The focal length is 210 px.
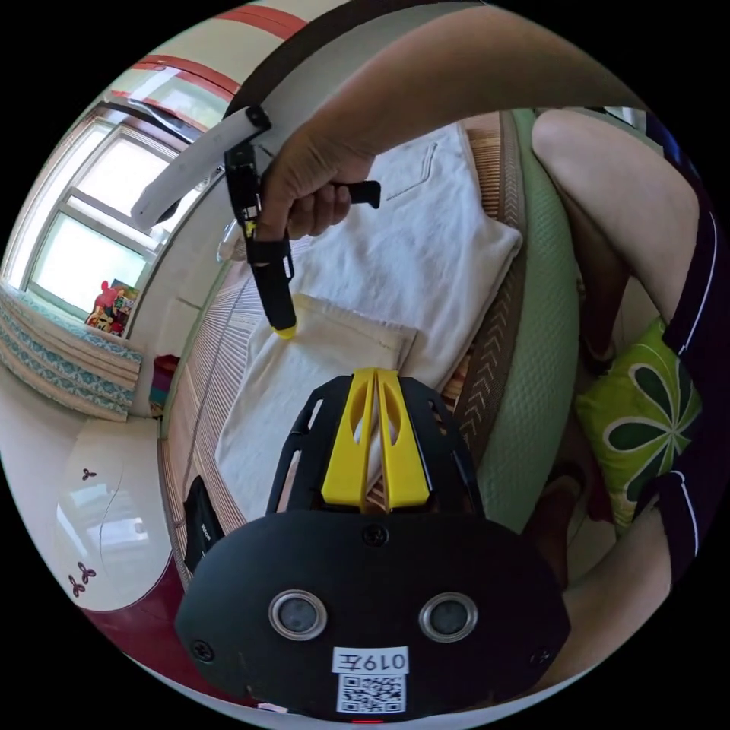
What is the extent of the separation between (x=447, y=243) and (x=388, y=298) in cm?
12.3

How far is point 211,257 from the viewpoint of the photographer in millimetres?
1651

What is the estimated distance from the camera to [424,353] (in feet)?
0.84

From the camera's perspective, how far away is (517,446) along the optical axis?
20.2cm

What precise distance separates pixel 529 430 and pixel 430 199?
41.4 centimetres

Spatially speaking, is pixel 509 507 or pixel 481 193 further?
pixel 481 193

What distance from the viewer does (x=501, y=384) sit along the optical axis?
22.3cm

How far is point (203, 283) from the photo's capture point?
5.491ft

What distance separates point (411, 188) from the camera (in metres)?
0.36

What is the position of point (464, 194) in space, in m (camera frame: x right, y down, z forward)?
(0.162, -0.295, 0.267)

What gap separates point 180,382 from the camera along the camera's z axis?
1.32 m

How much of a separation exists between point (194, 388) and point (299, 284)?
1.02m

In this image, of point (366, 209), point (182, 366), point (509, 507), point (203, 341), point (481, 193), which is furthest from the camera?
point (182, 366)

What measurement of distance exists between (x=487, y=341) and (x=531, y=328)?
0.06 m

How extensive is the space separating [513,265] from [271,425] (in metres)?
0.45

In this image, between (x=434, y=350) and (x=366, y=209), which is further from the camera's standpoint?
(x=366, y=209)

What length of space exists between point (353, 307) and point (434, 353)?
0.16 metres

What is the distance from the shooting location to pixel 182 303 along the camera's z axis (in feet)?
5.20

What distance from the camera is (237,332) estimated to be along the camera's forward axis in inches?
26.39

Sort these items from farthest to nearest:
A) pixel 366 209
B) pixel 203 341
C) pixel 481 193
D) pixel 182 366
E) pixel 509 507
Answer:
pixel 182 366
pixel 203 341
pixel 366 209
pixel 481 193
pixel 509 507

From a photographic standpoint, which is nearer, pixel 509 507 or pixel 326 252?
pixel 509 507

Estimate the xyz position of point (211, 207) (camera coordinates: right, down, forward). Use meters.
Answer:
(-1.643, -1.666, 1.447)

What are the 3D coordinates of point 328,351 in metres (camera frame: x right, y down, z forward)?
(-0.060, -0.025, 0.302)
